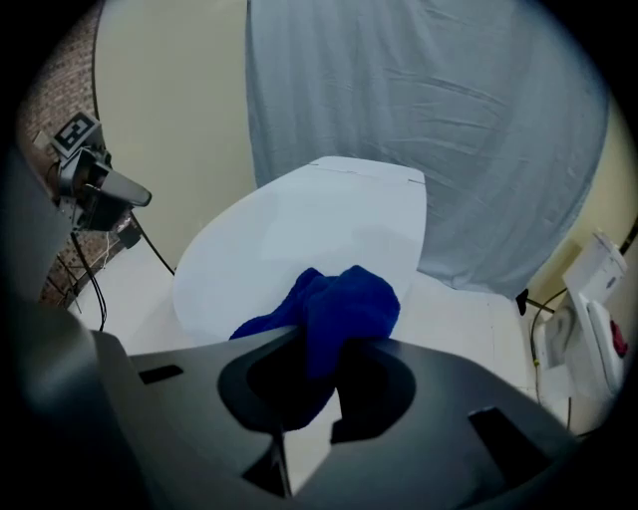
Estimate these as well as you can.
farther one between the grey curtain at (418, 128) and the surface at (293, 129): the surface at (293, 129)
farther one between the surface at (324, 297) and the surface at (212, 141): the surface at (212, 141)
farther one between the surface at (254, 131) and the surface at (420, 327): the surface at (254, 131)
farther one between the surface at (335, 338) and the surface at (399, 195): the surface at (399, 195)
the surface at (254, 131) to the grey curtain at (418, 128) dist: 38 inches
